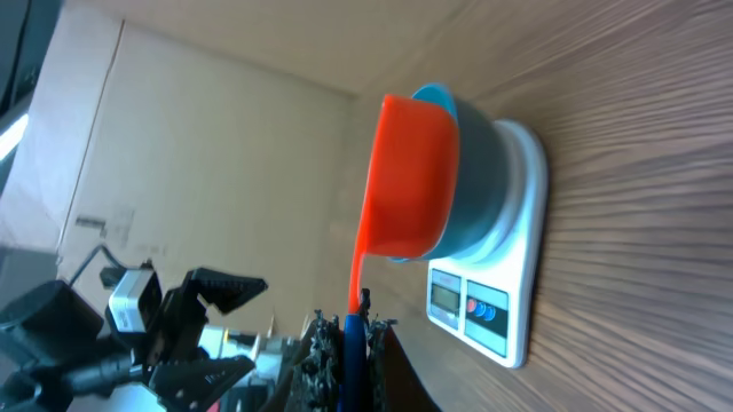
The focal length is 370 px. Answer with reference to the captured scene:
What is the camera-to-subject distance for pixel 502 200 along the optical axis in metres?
0.30

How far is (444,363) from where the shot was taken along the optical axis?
41.4cm

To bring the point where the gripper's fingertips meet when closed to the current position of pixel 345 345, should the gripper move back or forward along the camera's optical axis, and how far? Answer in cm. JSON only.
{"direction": "back", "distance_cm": 1.7}

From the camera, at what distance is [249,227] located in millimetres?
1078

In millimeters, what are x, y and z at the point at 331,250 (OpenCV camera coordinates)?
(-88, 125, 1023)

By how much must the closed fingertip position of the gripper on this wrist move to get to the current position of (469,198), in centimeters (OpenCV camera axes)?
(8.0, -3.9, 18.8)

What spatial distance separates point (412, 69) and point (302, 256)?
66.6cm

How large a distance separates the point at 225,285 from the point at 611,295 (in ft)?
1.18

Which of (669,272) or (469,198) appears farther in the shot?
(469,198)

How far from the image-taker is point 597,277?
262 millimetres

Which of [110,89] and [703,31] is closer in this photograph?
[703,31]

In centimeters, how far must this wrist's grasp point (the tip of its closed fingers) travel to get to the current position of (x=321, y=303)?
94.6

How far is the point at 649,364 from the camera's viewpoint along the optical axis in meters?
0.22

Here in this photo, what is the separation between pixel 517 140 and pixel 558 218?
0.246 feet

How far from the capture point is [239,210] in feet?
3.50

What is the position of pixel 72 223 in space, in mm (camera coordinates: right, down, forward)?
(-757, 51, 958)

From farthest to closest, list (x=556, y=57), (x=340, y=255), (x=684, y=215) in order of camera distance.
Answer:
(x=340, y=255) → (x=556, y=57) → (x=684, y=215)

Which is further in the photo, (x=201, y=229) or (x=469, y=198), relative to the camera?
(x=201, y=229)

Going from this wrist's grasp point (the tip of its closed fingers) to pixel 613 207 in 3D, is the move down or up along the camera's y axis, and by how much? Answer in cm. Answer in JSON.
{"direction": "up", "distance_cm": 3.2}

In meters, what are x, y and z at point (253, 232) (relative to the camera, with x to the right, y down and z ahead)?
(-0.320, 0.083, 1.084)

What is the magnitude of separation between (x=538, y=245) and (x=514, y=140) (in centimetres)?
9.3

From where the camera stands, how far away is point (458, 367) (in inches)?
15.37

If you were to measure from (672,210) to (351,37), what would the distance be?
0.67m

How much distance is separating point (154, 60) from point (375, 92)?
58.0 centimetres

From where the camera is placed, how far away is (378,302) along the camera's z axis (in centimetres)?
63.0

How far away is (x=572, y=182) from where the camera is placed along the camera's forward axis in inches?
11.76

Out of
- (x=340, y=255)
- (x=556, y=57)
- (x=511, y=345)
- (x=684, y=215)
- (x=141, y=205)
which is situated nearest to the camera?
(x=684, y=215)
